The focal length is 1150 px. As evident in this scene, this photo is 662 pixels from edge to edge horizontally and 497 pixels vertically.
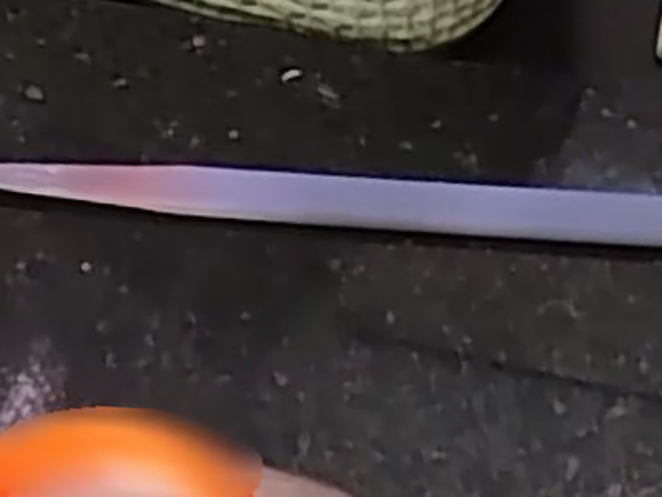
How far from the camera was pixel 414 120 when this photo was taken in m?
0.205

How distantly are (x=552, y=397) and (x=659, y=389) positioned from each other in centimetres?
1.6

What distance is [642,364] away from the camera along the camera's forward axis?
172mm

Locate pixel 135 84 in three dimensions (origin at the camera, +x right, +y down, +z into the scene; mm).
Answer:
(-37, -31, 217)

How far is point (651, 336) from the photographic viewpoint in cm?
17.4

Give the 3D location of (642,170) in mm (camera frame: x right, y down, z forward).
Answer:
(53, -13, 193)

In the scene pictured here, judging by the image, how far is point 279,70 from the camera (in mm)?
215

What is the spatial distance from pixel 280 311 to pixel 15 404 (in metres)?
0.042

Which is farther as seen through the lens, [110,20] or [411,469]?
[110,20]

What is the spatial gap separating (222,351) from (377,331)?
24mm

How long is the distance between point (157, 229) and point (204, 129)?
24 mm

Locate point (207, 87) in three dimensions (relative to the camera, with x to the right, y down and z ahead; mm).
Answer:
(-23, -30, 214)

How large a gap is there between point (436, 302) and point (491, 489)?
0.032 meters

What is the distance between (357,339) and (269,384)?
15 mm

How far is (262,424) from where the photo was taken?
171mm

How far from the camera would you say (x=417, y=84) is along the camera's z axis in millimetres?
211

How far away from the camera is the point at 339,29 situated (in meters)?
0.229

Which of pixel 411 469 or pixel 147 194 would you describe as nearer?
pixel 411 469

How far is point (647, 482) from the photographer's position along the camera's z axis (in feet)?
0.525

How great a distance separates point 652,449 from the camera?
0.535ft

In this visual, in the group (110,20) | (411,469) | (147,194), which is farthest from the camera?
(110,20)

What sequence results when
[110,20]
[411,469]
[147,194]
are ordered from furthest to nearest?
[110,20] → [147,194] → [411,469]
